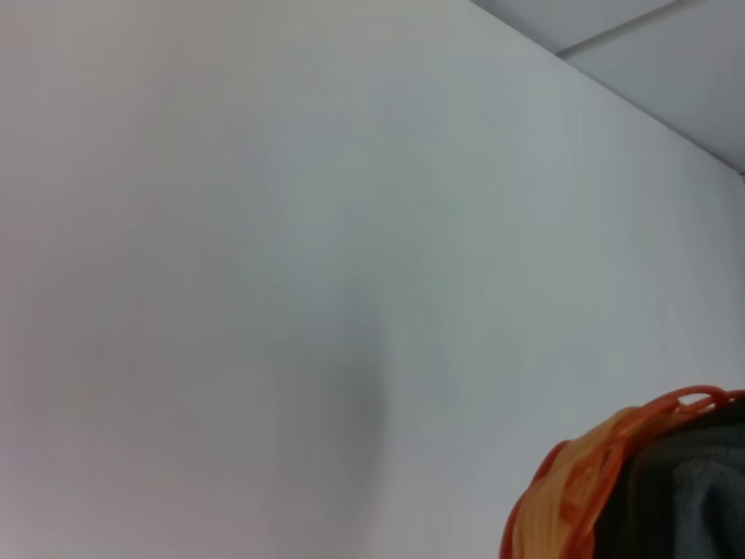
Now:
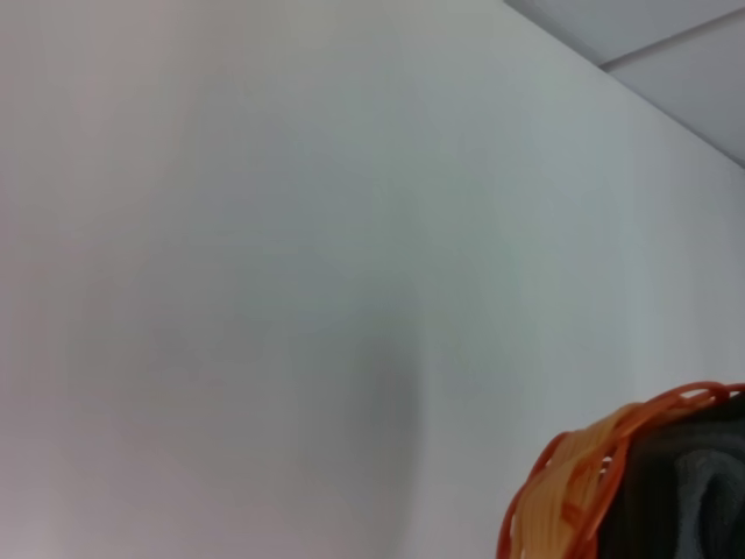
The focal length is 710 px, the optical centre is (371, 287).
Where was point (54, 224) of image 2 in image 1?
out of view
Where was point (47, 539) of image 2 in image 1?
out of view
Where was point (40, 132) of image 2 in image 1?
out of view
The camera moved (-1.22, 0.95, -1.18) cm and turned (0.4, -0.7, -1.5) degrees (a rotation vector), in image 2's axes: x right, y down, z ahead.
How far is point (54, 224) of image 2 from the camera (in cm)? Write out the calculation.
Same point in image 1: out of view, so can't triangulate
Depth ≈ 23.8 cm
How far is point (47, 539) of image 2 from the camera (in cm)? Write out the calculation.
Same point in image 1: out of view, so can't triangulate
Depth ≈ 23.0 cm
